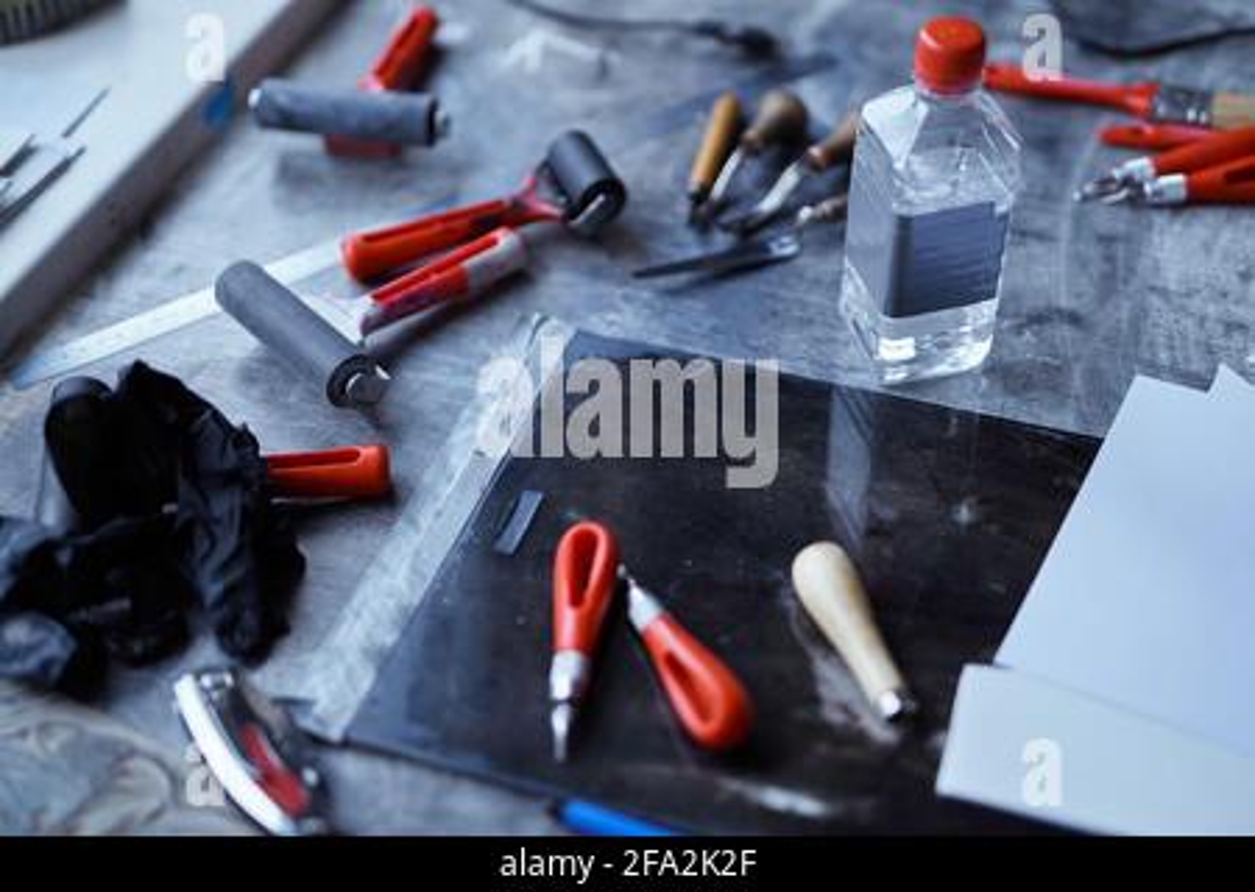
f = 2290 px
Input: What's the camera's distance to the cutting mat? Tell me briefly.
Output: The depth is 44.0 in.
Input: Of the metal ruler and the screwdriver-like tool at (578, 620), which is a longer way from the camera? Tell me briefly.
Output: The metal ruler, by depth.
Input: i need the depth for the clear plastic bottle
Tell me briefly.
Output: 45.8 in from the camera.
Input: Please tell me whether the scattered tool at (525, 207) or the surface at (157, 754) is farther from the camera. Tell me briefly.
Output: That's the scattered tool at (525, 207).
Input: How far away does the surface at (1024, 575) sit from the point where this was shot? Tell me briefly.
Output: It's about 44.6 in away.
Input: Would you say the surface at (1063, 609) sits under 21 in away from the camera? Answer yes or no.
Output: no
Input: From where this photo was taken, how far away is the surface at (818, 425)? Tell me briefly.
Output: Roughly 47.6 in.
